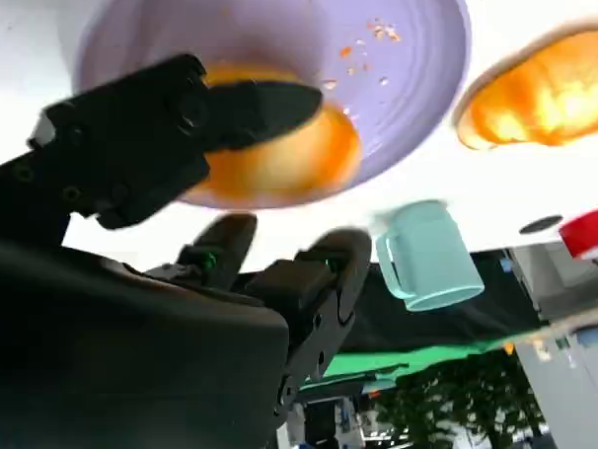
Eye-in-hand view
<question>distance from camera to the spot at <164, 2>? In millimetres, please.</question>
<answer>Estimated at 161 millimetres.</answer>
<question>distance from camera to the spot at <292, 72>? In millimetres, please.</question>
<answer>Estimated at 207 millimetres.</answer>
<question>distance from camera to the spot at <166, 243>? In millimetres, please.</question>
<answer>Estimated at 365 millimetres.</answer>
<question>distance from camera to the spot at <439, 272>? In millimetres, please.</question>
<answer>Estimated at 367 millimetres.</answer>
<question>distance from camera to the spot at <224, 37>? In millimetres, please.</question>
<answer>Estimated at 181 millimetres.</answer>
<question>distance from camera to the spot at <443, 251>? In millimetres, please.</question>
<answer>Estimated at 376 millimetres.</answer>
